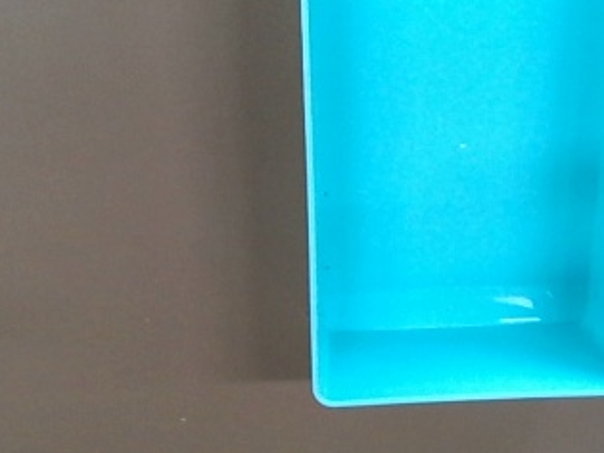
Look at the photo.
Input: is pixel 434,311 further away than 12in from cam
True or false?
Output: true
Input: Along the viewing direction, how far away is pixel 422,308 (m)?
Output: 0.610m
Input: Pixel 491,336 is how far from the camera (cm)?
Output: 59.9cm
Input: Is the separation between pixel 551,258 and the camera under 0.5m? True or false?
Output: false
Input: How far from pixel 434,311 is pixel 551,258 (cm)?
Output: 10.2cm
